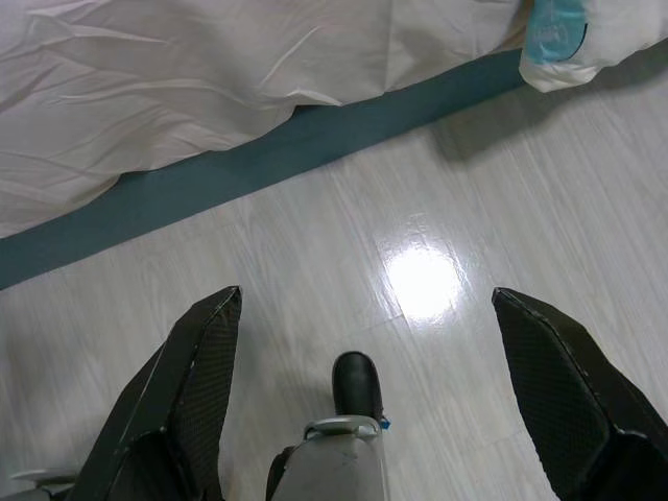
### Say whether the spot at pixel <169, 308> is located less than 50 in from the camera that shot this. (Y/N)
Y.

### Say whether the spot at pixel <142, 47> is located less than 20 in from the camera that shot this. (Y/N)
Y.

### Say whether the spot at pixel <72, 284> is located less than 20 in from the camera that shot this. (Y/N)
N.

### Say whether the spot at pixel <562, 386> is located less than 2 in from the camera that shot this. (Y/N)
N.

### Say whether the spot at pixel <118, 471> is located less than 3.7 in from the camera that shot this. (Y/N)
Y.

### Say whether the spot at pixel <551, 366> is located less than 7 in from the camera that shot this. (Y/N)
Y.

